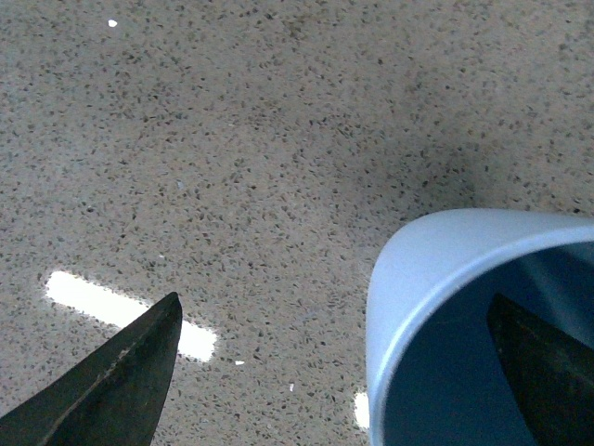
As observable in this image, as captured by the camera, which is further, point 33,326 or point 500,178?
point 33,326

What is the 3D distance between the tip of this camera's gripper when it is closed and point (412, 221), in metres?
0.081

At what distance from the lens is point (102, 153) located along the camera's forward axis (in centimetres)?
18.3

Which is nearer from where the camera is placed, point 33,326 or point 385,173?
point 385,173

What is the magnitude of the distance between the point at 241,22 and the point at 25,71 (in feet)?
0.371

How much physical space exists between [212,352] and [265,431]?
4.8 centimetres

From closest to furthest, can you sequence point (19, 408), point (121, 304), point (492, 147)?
point (19, 408)
point (492, 147)
point (121, 304)

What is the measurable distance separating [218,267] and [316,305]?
51 mm

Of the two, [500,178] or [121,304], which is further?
[121,304]

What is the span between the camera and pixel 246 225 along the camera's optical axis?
177 mm

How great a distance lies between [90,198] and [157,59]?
7.6cm

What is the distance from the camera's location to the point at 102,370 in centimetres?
6.9

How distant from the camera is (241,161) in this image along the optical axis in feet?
0.574

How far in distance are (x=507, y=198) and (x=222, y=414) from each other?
171mm

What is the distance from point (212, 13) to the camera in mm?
172

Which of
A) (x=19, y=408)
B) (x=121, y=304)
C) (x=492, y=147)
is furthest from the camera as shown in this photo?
(x=121, y=304)

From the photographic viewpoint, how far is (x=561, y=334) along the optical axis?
0.267ft

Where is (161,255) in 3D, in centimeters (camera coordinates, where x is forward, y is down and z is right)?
(18.3, 1.4, -6.7)

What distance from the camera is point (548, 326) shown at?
0.276 feet

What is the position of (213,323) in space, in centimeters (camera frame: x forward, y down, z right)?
(18.3, 4.7, -4.1)

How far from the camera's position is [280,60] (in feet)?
0.558

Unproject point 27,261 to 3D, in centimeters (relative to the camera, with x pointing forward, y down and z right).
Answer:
(19.2, 1.7, -14.1)

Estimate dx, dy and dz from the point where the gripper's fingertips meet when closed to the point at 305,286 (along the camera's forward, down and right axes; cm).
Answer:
(7.5, 0.6, -0.5)

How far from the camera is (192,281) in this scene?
7.18 inches

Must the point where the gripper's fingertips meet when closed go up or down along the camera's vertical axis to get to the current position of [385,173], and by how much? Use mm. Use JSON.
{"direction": "up", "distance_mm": 46}

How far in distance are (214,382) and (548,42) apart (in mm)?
219

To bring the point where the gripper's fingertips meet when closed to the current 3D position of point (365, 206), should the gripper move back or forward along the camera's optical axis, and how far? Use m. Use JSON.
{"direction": "forward", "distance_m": 0.069}
